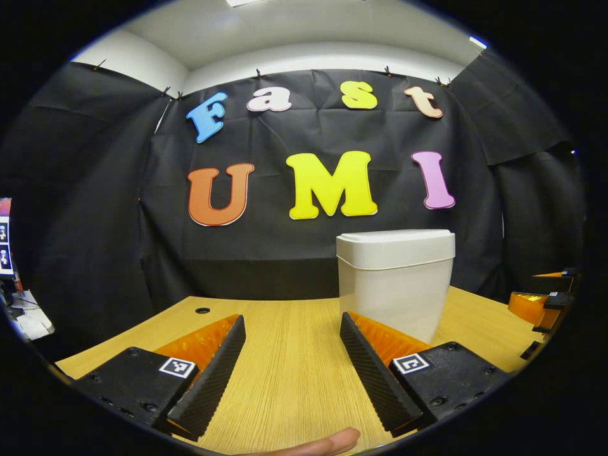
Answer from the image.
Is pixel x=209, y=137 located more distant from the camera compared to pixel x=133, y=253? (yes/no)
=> yes
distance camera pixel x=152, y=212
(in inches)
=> Maybe 26.5 inches.
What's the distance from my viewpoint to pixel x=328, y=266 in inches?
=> Approximately 27.6 inches.
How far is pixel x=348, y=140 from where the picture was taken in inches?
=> I'd estimate 29.7 inches.
